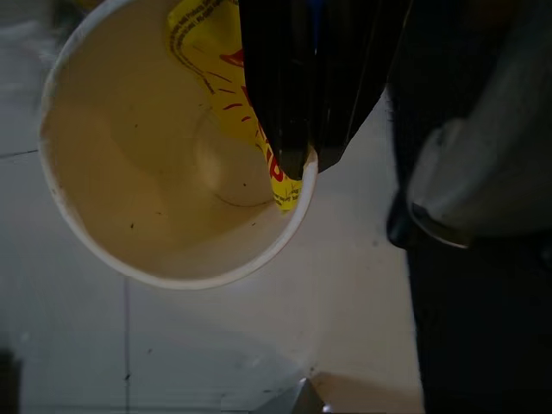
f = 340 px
How far does the camera sit from the cream cup near x=165, y=147?
1. 322 mm
2. 74 mm
3. 154 mm
4. 670 mm
3. 154 mm
Measure the straight-line distance from the cream cup near x=165, y=147 to the surface at x=398, y=260.
1. 964 mm
2. 530 mm
2. 530 mm
The surface at x=394, y=116 is how far from the camera?
1. 991 mm
2. 612 mm
2. 612 mm
Depth ordering question: the surface at x=366, y=297 in front of the surface at x=71, y=156 relative to the camera?
1. No
2. Yes
1. No
